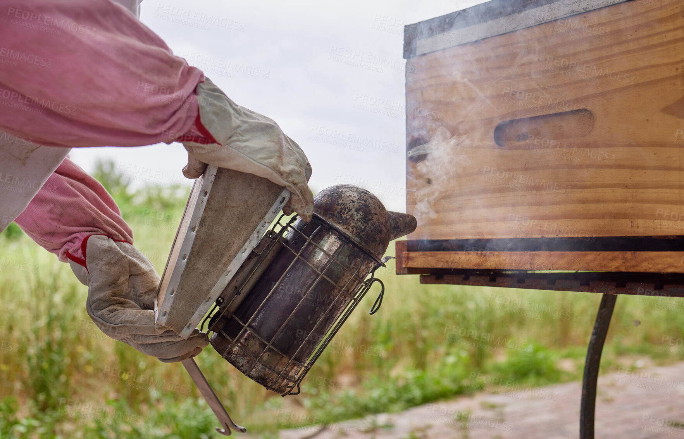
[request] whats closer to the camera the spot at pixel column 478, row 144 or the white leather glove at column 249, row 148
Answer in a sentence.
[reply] Between the white leather glove at column 249, row 148 and the spot at pixel column 478, row 144, the nearer to the camera turns out to be the white leather glove at column 249, row 148.
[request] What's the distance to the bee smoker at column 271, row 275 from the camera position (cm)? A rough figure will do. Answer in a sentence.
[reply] The z-distance from the camera to the bee smoker at column 271, row 275 is 74 cm.
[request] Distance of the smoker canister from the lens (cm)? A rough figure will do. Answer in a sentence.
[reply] The smoker canister appears at a camera distance of 72 cm.
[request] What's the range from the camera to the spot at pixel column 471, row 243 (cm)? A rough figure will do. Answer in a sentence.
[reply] From the lens, the spot at pixel column 471, row 243 is about 82 cm away.
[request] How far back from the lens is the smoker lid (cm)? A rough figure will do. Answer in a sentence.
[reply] The distance between the lens and the smoker lid is 74 cm.
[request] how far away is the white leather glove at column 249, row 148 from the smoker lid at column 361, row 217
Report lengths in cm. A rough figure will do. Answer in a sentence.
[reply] The distance of the smoker lid at column 361, row 217 from the white leather glove at column 249, row 148 is about 17 cm.
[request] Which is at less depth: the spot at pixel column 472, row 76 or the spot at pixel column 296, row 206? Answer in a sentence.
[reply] Looking at the spot at pixel column 472, row 76 and the spot at pixel column 296, row 206, the camera sits closer to the spot at pixel column 296, row 206.
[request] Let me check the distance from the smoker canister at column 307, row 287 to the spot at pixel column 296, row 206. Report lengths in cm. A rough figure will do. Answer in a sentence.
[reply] The real-world distance between the smoker canister at column 307, row 287 and the spot at pixel column 296, row 206 is approximately 10 cm.
